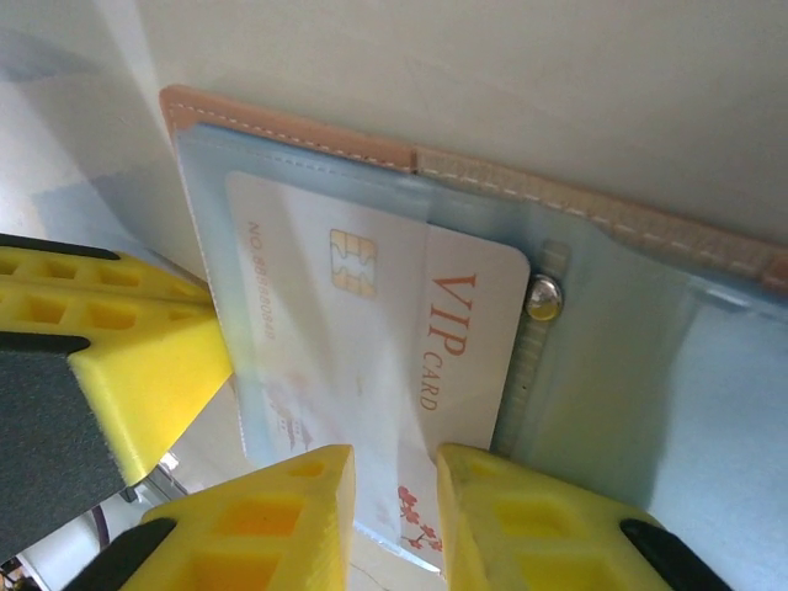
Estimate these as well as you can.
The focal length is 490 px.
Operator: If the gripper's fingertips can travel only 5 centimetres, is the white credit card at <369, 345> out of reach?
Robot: No.
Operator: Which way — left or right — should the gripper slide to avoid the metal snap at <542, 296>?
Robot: left
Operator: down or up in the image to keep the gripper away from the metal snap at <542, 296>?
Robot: down
